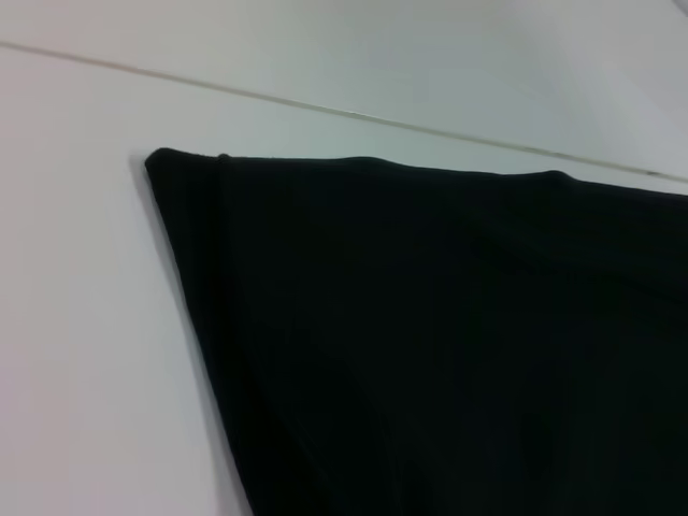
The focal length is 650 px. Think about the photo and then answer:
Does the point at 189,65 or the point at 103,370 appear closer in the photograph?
the point at 103,370

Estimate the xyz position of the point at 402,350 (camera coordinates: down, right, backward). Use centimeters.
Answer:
(3.7, 2.7, -27.3)

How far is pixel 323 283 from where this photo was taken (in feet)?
0.909

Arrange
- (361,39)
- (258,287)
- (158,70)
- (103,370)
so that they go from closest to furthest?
(103,370) < (258,287) < (158,70) < (361,39)

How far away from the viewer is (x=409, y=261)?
313 mm

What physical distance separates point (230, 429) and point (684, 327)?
28.7 cm

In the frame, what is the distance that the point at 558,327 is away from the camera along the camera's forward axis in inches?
12.89

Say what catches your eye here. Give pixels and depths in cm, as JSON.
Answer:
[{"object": "shirt", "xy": [453, 345], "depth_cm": 28.9}, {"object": "table", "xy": [86, 321], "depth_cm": 22.3}]

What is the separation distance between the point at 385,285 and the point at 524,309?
8.0 cm

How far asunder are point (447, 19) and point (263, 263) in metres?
0.361

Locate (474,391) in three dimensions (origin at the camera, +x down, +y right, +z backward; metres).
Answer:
(0.055, 0.058, -0.277)

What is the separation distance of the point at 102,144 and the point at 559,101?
39.1 cm

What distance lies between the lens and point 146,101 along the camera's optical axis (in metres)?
0.310

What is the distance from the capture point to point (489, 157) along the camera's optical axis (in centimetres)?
42.3

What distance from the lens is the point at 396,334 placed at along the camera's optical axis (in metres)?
0.277

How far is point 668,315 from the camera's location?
1.252ft

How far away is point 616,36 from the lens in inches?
29.11

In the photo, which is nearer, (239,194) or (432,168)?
(239,194)
